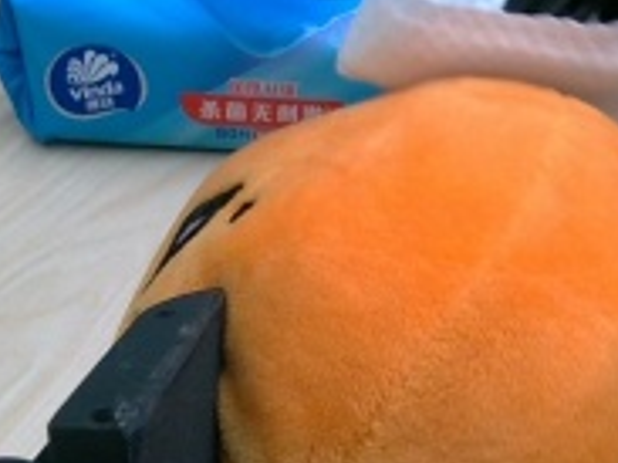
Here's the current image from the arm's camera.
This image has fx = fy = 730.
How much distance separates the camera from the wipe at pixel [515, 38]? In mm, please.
129 mm

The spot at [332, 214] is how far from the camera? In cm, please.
9.1 cm

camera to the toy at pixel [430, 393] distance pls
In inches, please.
3.7 in

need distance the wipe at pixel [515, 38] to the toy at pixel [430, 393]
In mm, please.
69 mm

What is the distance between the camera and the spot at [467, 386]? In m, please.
0.089 m

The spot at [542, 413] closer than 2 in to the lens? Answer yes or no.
no

